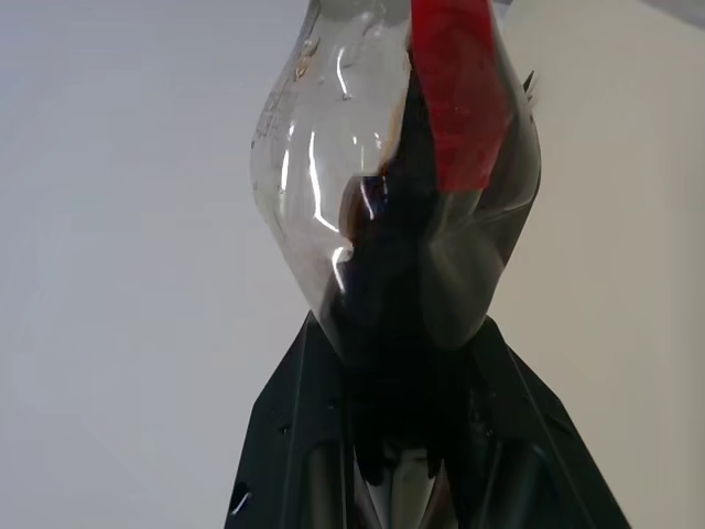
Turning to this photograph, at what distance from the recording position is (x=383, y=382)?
6.7 centimetres

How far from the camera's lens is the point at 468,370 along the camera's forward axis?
6.8cm

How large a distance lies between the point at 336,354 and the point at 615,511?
4.3 cm

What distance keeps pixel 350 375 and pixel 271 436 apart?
0.015 meters

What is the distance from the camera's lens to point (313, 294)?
0.066 meters

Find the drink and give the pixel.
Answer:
(402, 276)

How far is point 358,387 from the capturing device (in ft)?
0.222

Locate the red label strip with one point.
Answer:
(454, 99)

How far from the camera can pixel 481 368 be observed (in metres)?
0.067

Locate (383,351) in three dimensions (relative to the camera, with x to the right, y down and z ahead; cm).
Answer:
(0.5, 1.3, 6.5)

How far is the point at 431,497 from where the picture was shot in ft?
0.248

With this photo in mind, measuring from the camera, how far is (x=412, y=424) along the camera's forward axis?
0.070 m

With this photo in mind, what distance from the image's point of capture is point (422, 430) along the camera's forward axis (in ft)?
0.229

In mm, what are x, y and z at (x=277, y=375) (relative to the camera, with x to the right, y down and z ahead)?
(-11, 17, 66)
